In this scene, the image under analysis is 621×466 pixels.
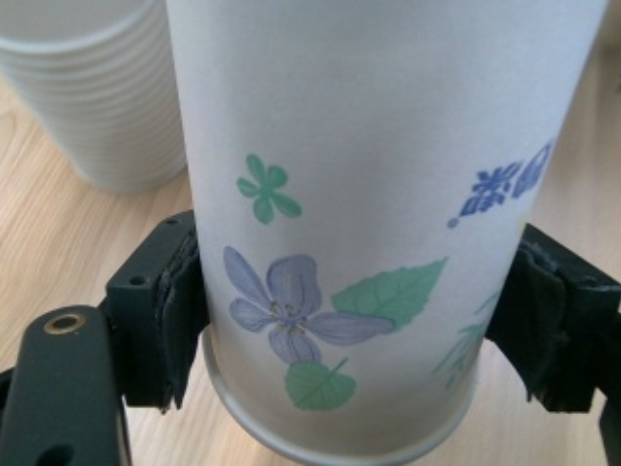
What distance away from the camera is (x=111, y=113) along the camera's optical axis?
16.9cm

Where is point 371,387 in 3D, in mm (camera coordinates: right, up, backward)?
(11, -27, -74)

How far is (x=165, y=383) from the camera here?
0.244ft

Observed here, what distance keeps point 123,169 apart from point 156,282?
0.151 metres

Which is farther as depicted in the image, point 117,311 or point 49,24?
point 49,24

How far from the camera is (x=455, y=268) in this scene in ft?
0.203

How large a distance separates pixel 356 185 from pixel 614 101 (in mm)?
301

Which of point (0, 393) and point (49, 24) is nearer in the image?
point (0, 393)

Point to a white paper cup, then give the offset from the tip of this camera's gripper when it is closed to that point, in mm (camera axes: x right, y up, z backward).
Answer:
(350, 195), offset (-1, 12, 60)

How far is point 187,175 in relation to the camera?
227mm

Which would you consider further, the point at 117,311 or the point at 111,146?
the point at 111,146

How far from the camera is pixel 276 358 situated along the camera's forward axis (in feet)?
0.242

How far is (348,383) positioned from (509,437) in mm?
154

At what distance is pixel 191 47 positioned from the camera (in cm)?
5.3

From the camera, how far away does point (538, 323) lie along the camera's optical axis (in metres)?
0.080

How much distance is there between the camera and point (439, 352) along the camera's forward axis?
72 millimetres

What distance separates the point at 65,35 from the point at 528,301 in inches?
6.05

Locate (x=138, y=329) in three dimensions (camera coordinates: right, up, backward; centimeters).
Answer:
(-2.9, -1.6, -7.1)
